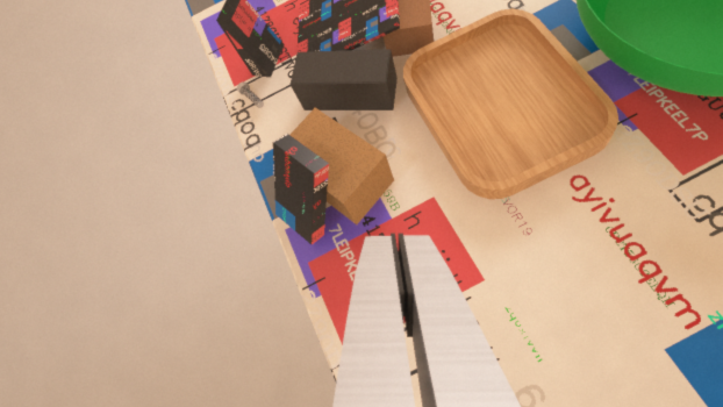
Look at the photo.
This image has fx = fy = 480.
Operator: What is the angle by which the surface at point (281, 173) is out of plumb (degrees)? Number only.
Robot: 25
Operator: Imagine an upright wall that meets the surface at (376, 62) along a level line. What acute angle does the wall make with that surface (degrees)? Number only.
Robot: 90
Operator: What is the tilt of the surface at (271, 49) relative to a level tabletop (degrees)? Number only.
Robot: 75
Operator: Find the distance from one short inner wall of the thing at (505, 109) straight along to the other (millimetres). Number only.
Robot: 143
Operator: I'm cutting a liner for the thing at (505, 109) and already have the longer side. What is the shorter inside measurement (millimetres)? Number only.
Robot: 118
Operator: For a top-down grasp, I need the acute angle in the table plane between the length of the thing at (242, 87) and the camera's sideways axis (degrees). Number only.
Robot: 47
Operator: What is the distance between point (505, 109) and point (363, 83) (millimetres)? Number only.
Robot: 123
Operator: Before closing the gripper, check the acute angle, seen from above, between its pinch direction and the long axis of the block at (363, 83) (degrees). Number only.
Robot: 9
